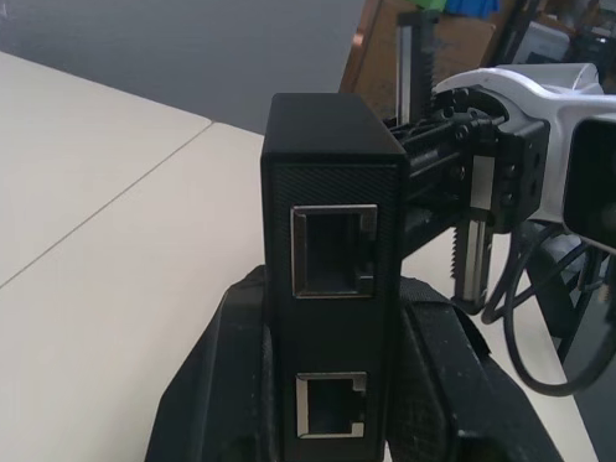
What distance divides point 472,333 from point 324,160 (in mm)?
34

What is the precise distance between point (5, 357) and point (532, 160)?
0.871ft

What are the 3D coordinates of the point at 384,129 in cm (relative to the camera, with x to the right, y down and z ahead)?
(1.3, -1.8, 8.6)

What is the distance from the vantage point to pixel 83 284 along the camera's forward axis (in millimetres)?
315

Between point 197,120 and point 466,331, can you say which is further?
point 197,120

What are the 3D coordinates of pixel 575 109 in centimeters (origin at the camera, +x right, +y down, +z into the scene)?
(8.6, -3.9, 16.3)

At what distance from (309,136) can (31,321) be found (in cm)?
26.4

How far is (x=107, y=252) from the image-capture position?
35.1 centimetres

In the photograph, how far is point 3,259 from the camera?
0.313 m

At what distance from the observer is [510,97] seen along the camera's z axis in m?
0.179

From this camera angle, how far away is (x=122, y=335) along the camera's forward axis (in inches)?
11.31

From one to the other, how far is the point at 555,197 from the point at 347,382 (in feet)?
0.402

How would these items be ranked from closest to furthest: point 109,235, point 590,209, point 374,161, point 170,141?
point 374,161
point 590,209
point 109,235
point 170,141

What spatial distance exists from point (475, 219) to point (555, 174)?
29 millimetres

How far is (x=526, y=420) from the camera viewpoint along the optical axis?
2.43 inches

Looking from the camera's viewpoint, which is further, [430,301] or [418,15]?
[418,15]

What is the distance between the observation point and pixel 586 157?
15.5 centimetres

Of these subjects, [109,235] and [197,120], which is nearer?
[109,235]

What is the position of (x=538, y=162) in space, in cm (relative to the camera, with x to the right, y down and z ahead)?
(7.5, -2.2, 16.4)

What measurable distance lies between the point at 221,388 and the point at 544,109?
152 millimetres

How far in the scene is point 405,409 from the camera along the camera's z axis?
0.074 m

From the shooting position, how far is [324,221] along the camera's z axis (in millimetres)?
74

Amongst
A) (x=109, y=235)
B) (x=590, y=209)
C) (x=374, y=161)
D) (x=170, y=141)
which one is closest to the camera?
(x=374, y=161)
